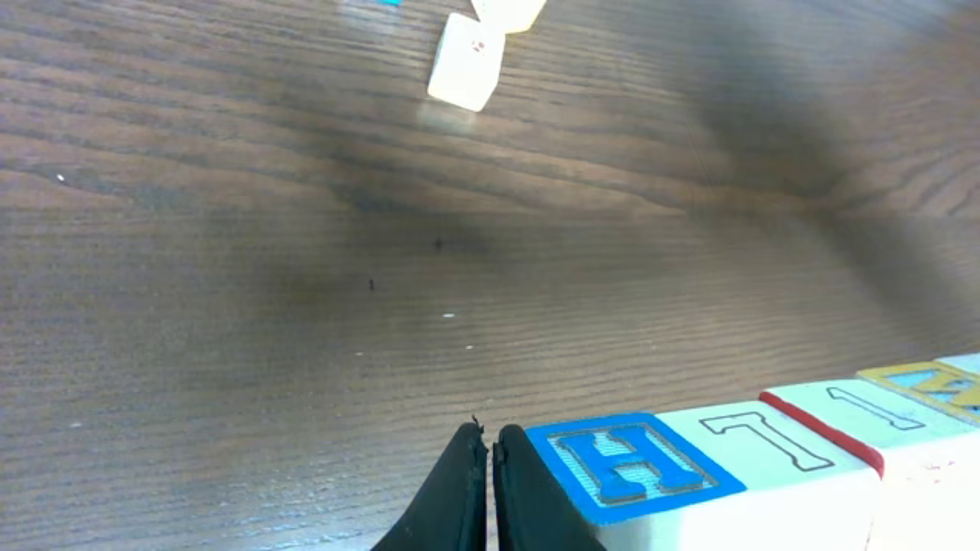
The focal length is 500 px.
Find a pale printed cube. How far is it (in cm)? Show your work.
Location: (464, 78)
Edge pixels: (437, 53), (498, 73)
Span in pixels = √((498 - 437)² + (73 - 53)²) = 64 px
True span ≈ 3.1 cm
Distance = focal length · true span / span in pixels = 500 · 3.1 / 64 = 24.2 cm
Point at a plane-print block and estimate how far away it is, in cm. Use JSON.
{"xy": [910, 456], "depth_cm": 9.8}
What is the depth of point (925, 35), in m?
0.474
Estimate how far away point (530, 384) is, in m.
0.239
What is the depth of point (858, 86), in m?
0.409
